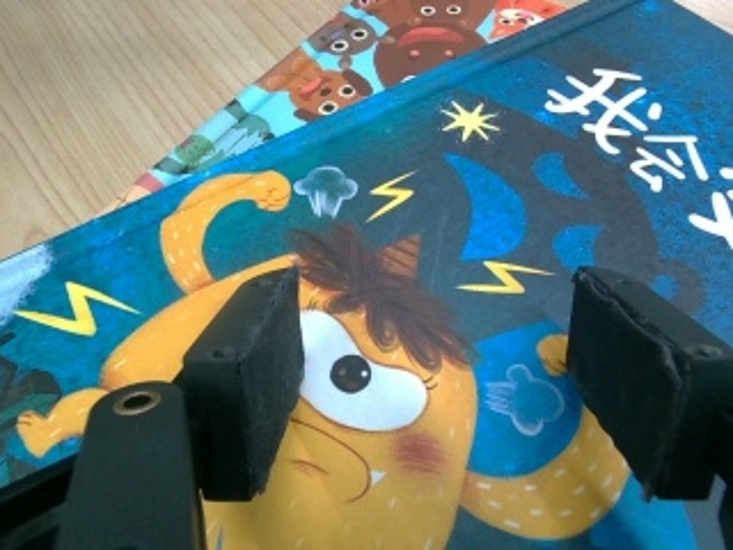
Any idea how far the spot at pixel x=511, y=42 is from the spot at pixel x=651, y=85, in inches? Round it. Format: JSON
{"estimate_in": 2}
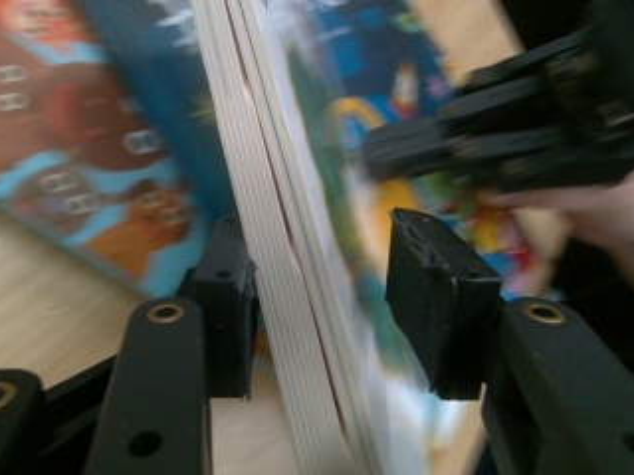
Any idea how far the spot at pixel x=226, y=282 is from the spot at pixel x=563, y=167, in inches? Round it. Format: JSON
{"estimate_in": 7}
